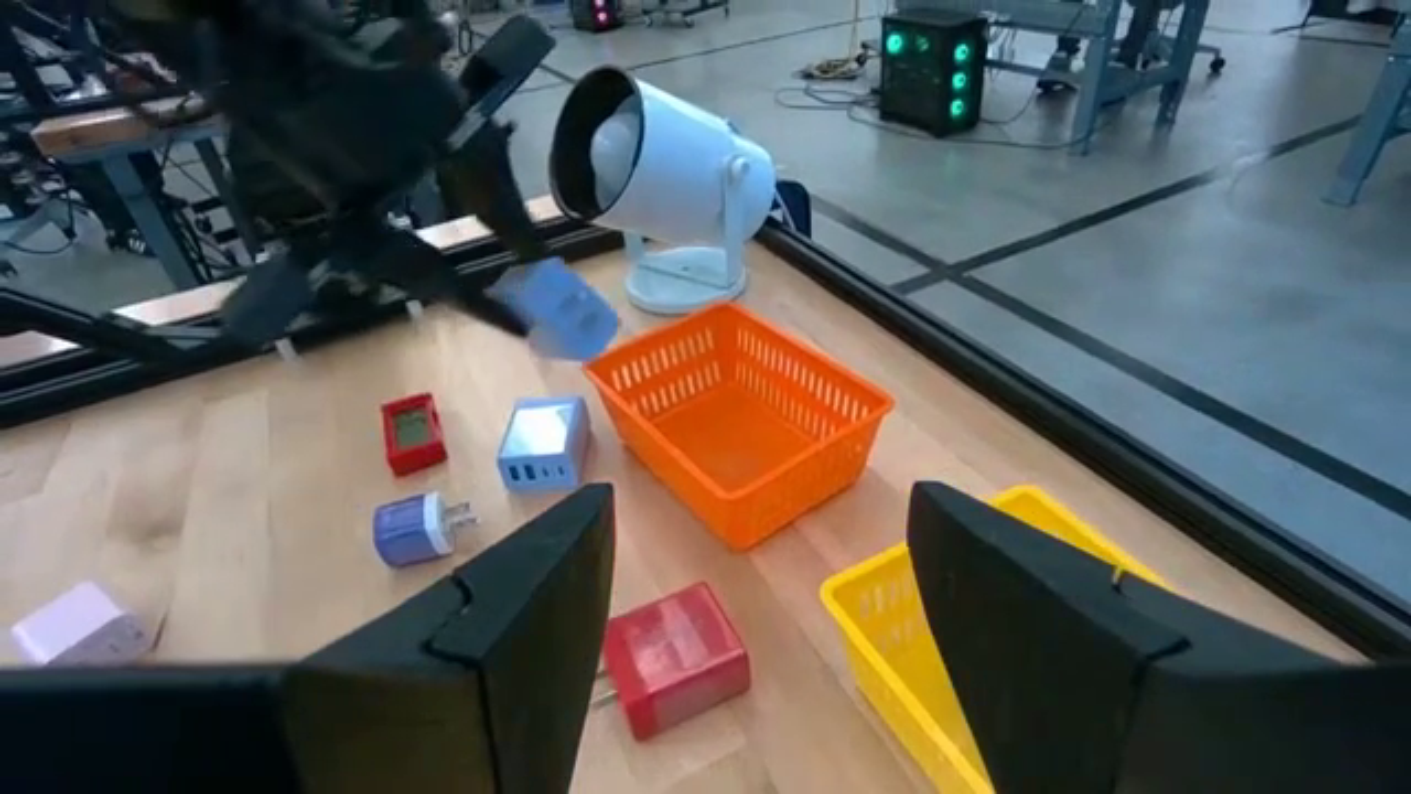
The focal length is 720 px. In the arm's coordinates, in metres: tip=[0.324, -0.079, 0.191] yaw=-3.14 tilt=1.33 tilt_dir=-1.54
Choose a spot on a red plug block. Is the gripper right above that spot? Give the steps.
Red plug block: at (673, 649)
Spot straight below the gripper: below the picture
Error right in the picture ≈ -0.044 m
Error up in the picture ≈ 0.107 m
Picture right, in the arm's axes = (cos(yaw), sin(yaw)) = (cos(-3.14), sin(-3.14)) = (-1.000, -0.002)
Picture up, in the arm's axes = (-sin(yaw), cos(yaw)) = (0.002, -1.000)
Move = error right · picture right + error up · picture up = -0.044 · (-1.000, -0.002) + 0.107 · (0.002, -1.000) = (0.044, -0.107) m
Goal = tip + move = (0.324, -0.079) + (0.044, -0.107) = (0.368, -0.186) m
Length of the move = √(0.044² + (-0.107)²) = 0.116 m
Lined up (within 0.02 m)? 0.116 ≥ 0.02, so no
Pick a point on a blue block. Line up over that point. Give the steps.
Blue block: at (545, 433)
Spot straight below the gripper: below the picture
Error right in the picture ≈ -0.126 m
Error up in the picture ≈ 0.258 m
Picture right, in the arm's axes = (cos(yaw), sin(yaw)) = (cos(-3.14), sin(-3.14)) = (-1.000, -0.002)
Picture up, in the arm's axes = (-sin(yaw), cos(yaw)) = (0.002, -1.000)
Move = error right · picture right + error up · picture up = -0.126 · (-1.000, -0.002) + 0.258 · (0.002, -1.000) = (0.127, -0.258) m
Goal = tip + move = (0.324, -0.079) + (0.127, -0.258) = (0.451, -0.337) m
Length of the move = √(0.127² + (-0.258)²) = 0.288 m
Already lined up (within 0.02 m)? 0.288 ≥ 0.02, so no
